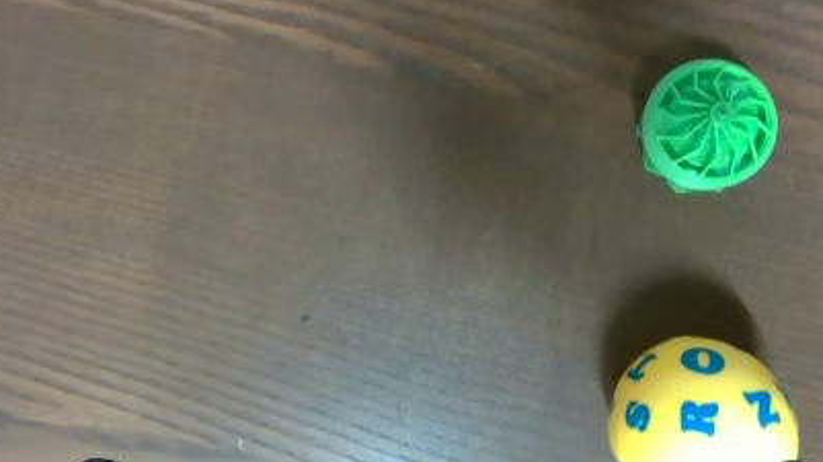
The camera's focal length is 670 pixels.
1. how wide would u say the green ball at (709, 126) is
Report lengths in inches. Number only.
2.0
2. Nearer to camera: the green ball at (709, 126), or the yellow lettered ball at (704, 426)?
yellow lettered ball
